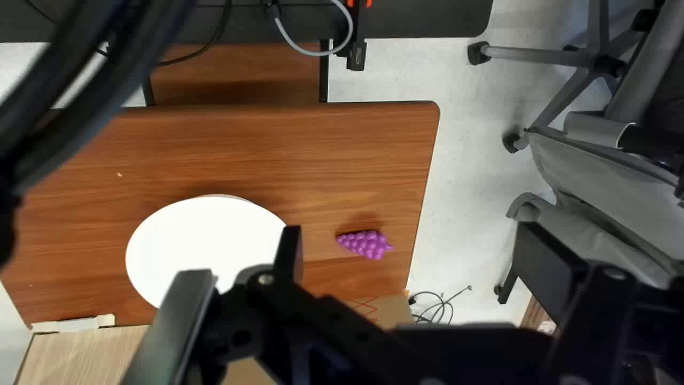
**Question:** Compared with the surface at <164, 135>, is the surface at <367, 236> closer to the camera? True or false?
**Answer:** False

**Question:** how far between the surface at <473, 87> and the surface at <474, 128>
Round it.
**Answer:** 16 cm

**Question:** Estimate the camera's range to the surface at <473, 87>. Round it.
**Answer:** 136 cm

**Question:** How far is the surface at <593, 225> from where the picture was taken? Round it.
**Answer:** 121 cm

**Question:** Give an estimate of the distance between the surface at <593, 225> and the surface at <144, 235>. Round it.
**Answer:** 125 cm

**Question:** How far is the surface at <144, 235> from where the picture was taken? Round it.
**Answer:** 46 cm

